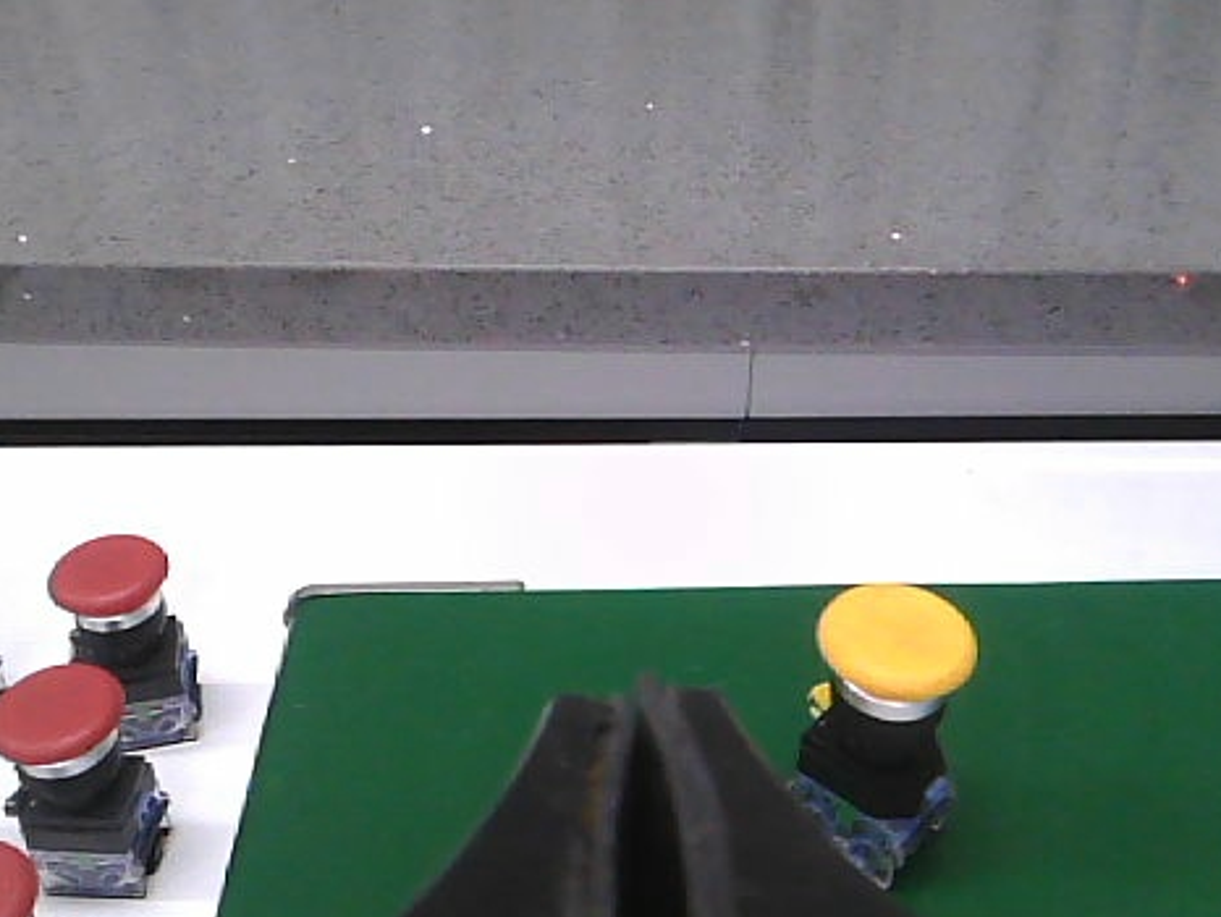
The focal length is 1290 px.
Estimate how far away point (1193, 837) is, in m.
0.360
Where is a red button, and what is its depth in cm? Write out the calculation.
Position in the image: (108, 577)
Edge pixels: (51, 576), (163, 576)
Size in pixels = 163 − 51 = 112 px
Real size ≈ 3.6 cm
Distance = focal length × real size / size in pixels = 1290 × 3.6 / 112 = 41.5 cm
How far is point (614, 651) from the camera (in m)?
0.417
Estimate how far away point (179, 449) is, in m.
0.616
